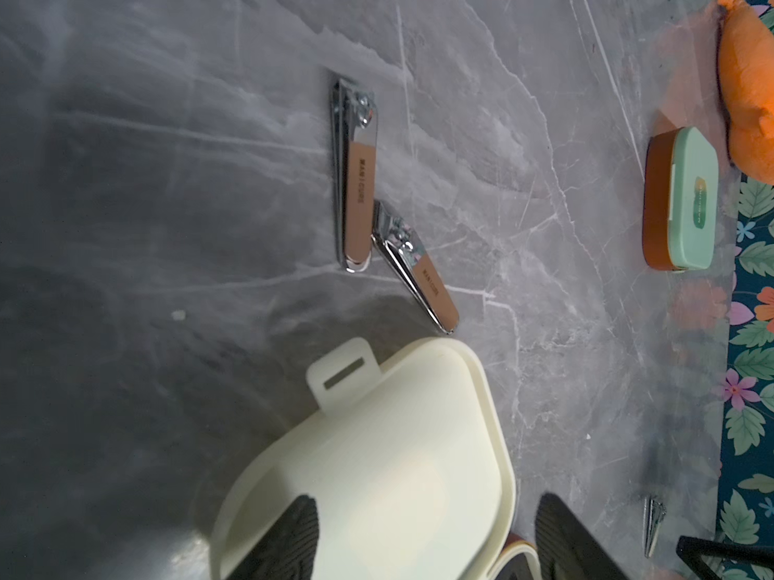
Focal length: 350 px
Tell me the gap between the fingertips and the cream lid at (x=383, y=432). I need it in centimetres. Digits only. 3.7
